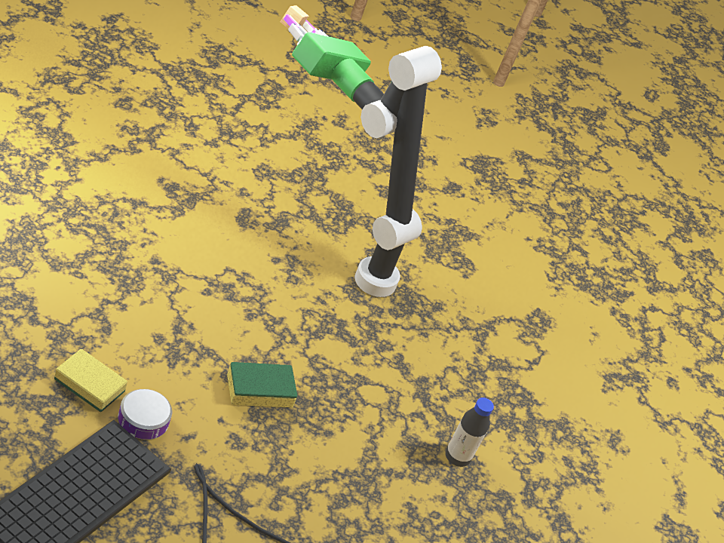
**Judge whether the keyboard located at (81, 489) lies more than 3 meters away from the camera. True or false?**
False.

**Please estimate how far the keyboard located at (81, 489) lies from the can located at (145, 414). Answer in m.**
The can located at (145, 414) lies at a distance from the keyboard located at (81, 489) of about 0.17 meters.

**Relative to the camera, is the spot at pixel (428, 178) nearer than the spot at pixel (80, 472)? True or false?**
False.

